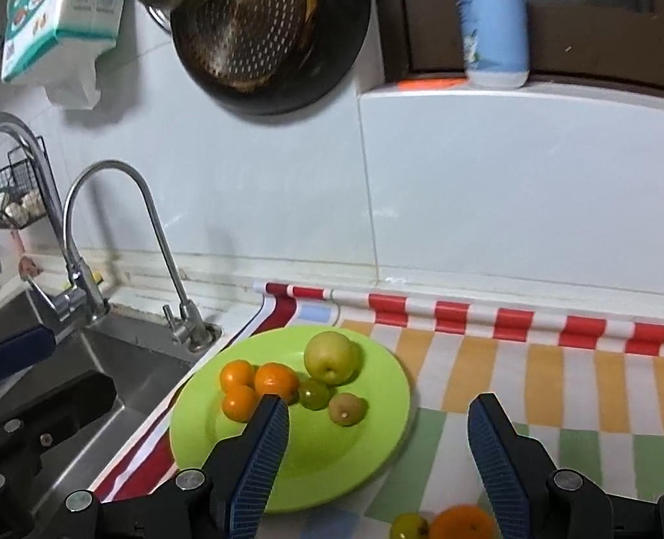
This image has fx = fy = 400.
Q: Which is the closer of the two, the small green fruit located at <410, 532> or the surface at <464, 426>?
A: The small green fruit located at <410, 532>
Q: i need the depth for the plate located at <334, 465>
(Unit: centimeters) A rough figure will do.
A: Roughly 28 centimeters
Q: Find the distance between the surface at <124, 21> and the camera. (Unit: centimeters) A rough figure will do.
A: Roughly 41 centimeters
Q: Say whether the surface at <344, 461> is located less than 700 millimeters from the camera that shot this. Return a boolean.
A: True
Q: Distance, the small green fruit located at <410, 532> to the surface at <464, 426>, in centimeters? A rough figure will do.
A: Roughly 12 centimeters
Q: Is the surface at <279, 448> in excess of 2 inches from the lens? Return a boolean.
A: True
